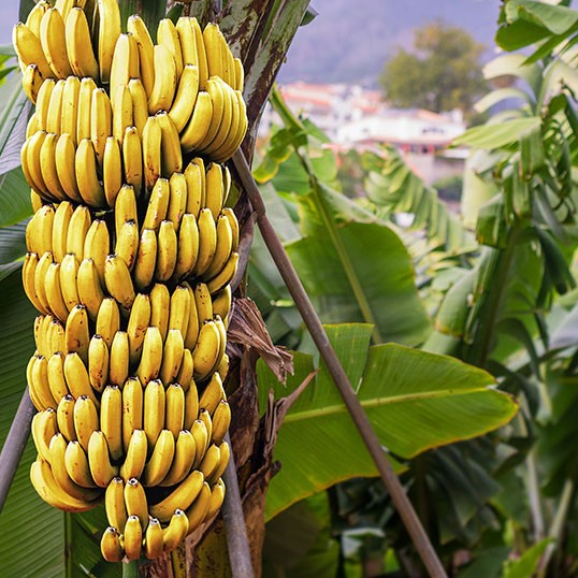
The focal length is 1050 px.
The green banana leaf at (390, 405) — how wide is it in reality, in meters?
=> 0.391 m
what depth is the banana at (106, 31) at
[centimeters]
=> 170.2 cm
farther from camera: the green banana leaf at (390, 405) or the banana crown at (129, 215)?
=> The green banana leaf
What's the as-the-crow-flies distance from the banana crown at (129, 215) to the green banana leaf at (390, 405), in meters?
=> 1.399 m
